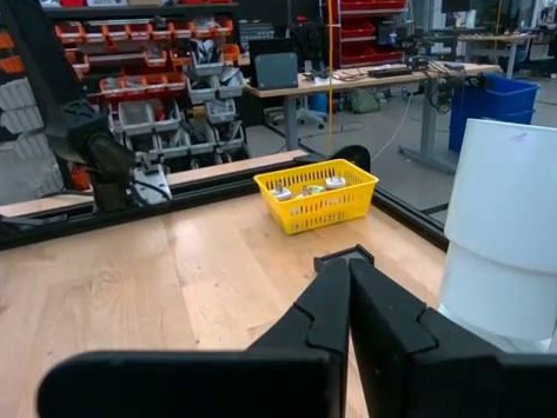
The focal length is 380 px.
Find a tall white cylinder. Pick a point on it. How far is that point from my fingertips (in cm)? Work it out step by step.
Where the fingertips would meet: pixel (345, 273), depth ≈ 10.9 cm
Tall white cylinder: pixel (538, 174), depth ≈ 24.1 cm
Forward = object depth − fingertip depth = 24.1 − 10.9 = 13.2 cm
Right of the fingertips ≈ 13.5 cm
Down from the fingertips ≈ -4.0 cm
Straight-line distance = √(forward² + right² + down²) = √(13.2² + 13.5² + (-4.0)²) = 19.3 cm
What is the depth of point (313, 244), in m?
0.507
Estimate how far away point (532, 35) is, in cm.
467.5
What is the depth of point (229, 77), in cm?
213.8
